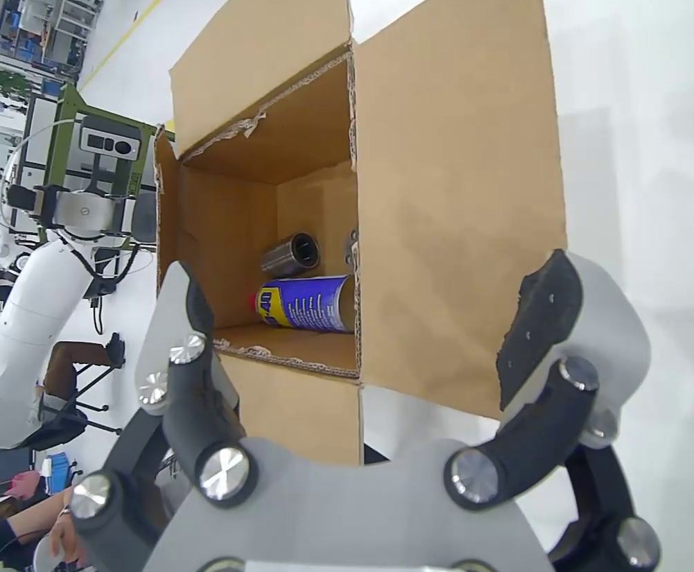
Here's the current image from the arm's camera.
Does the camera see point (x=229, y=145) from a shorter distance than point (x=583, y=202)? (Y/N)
N
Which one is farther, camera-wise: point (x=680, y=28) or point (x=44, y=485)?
point (x=44, y=485)
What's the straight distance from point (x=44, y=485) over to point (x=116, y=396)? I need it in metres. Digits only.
1.122
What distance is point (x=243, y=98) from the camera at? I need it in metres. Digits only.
0.306
